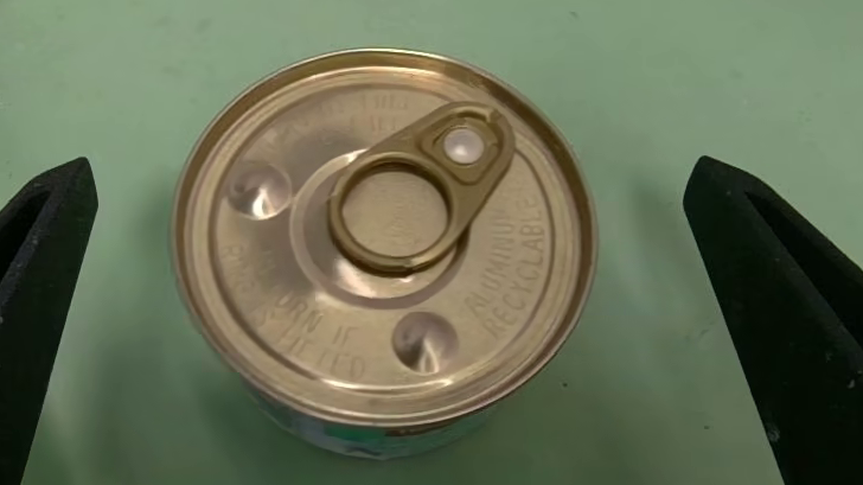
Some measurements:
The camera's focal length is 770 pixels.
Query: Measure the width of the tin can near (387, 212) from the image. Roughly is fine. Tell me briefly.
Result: The width across the tin can near (387, 212) works out to 65 mm.
